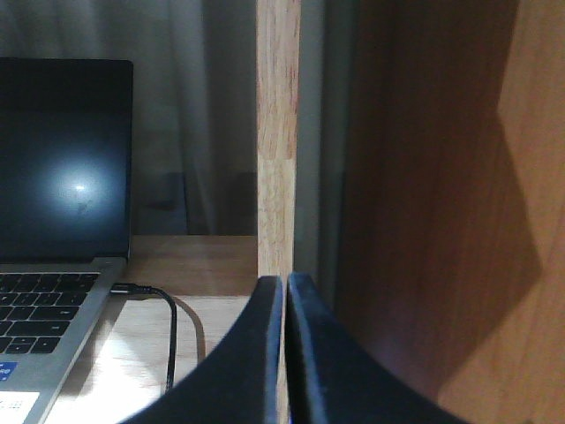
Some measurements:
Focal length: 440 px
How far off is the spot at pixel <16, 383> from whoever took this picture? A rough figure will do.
32 cm
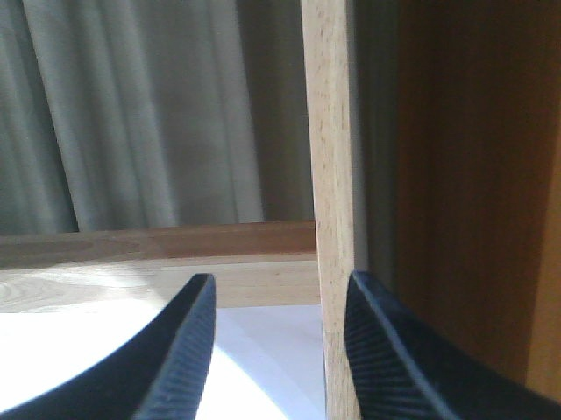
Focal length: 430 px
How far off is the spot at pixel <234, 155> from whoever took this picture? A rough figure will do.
62 cm
